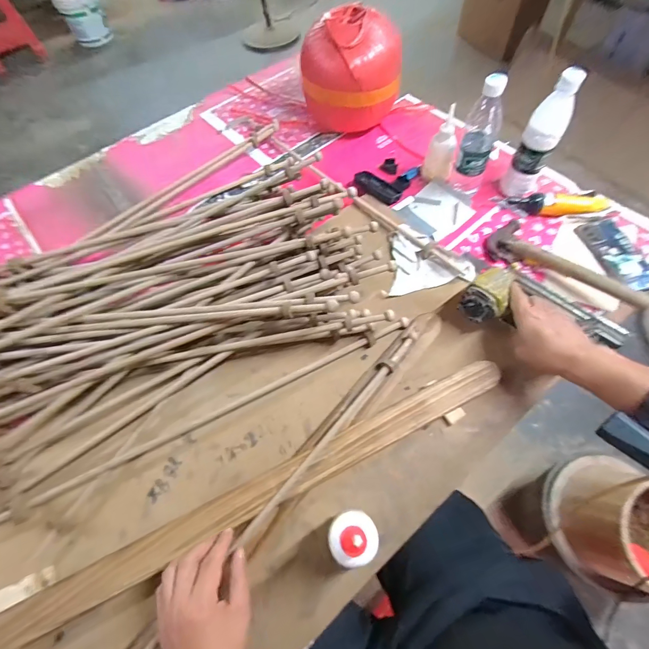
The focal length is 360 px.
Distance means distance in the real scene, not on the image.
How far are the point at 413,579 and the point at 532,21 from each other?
2298mm

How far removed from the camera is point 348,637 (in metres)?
0.485

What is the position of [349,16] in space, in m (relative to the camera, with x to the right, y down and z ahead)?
(0.050, -0.613, 0.709)

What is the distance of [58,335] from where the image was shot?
545 millimetres

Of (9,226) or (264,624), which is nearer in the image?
(264,624)

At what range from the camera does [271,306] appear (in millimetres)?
549

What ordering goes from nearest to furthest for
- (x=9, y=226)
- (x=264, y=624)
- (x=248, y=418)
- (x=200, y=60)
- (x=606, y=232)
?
(x=264, y=624), (x=248, y=418), (x=606, y=232), (x=9, y=226), (x=200, y=60)

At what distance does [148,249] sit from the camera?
641mm

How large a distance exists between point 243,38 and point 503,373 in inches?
91.99

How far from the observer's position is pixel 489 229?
698mm

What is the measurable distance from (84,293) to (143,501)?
341 millimetres

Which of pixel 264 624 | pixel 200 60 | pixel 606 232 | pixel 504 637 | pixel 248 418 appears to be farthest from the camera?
pixel 200 60

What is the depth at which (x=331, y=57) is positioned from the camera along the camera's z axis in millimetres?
706

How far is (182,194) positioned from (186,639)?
76.8 centimetres

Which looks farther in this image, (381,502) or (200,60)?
(200,60)

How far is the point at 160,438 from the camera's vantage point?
54.7 centimetres

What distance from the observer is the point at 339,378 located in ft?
1.882

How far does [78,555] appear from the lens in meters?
0.474

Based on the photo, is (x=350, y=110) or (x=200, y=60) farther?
(x=200, y=60)

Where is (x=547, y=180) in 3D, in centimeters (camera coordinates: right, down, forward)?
(46.4, -30.0, 74.1)

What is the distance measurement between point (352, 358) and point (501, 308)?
24.1 centimetres

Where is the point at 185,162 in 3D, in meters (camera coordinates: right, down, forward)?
(-0.335, -0.390, 0.858)

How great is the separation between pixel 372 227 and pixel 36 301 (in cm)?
55.5
